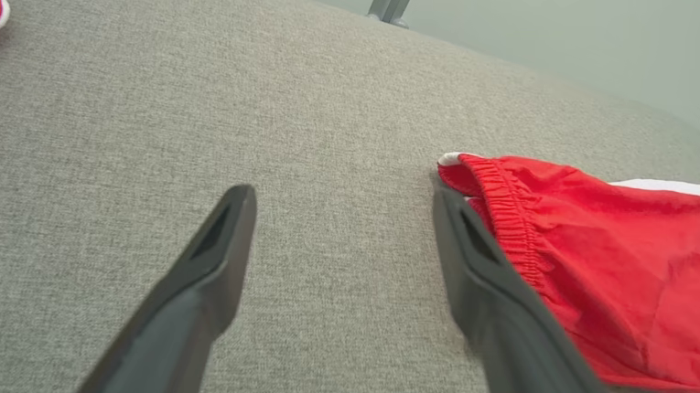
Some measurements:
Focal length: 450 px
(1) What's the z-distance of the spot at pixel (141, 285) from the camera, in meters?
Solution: Approximately 0.175 m.
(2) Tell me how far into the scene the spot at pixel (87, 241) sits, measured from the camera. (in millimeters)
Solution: Approximately 176 mm.
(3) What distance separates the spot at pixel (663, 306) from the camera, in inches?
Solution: Approximately 10.5 in.
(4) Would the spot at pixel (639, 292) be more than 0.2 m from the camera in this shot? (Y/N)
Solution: Y.
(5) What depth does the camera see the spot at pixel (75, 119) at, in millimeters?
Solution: Approximately 209 mm.
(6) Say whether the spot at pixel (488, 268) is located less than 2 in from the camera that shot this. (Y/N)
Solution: N.
